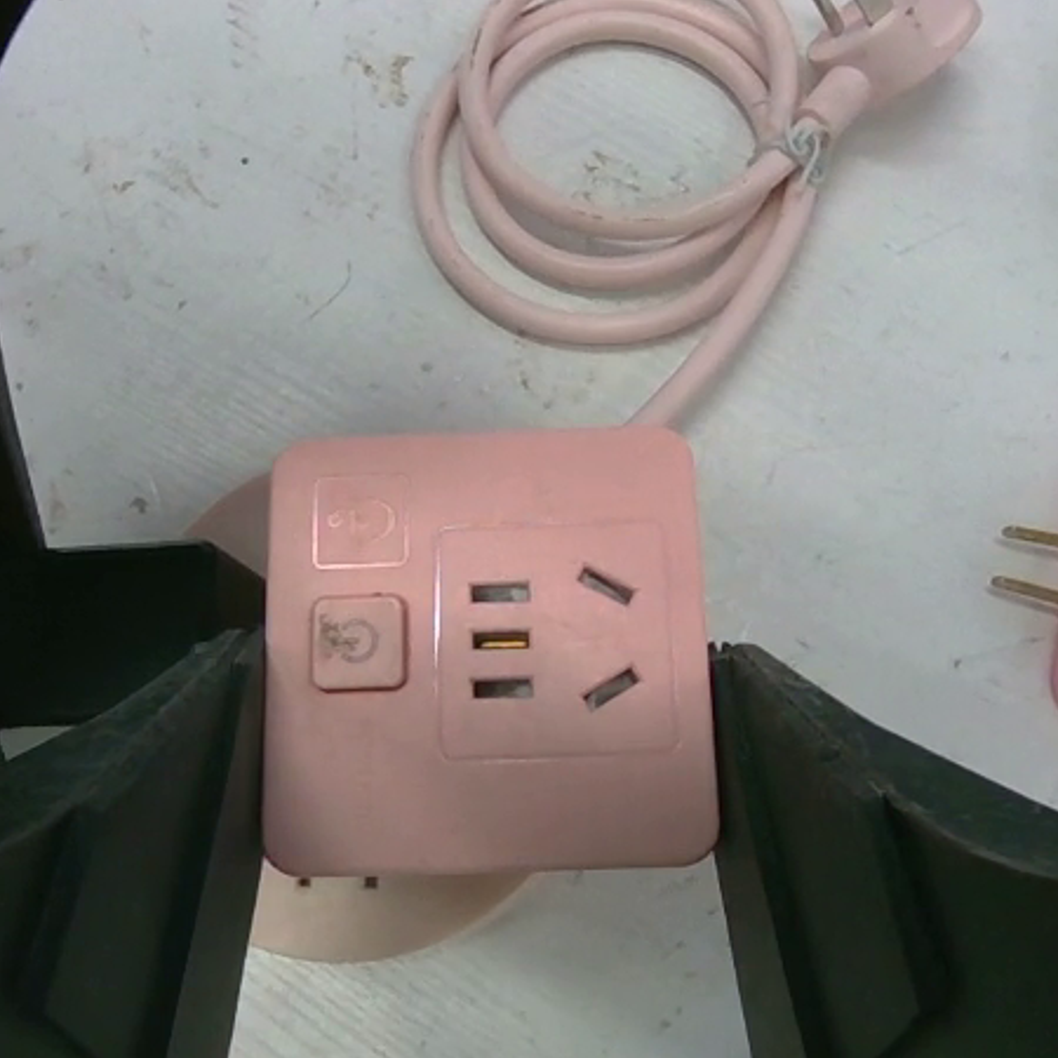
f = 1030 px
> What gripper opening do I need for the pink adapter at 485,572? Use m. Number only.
0.057
